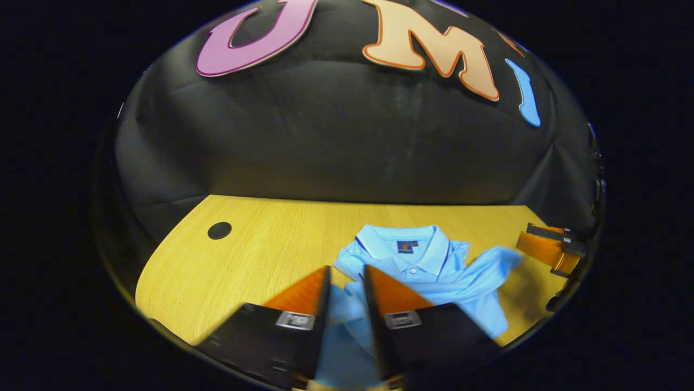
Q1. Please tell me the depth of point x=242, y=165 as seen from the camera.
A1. About 303 mm.

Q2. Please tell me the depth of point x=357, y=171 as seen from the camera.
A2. About 324 mm.

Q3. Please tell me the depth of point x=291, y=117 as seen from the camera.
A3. About 253 mm.

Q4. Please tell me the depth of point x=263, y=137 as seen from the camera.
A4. About 270 mm.

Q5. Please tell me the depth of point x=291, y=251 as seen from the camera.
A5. About 244 mm.

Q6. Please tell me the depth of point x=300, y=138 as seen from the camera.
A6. About 278 mm.

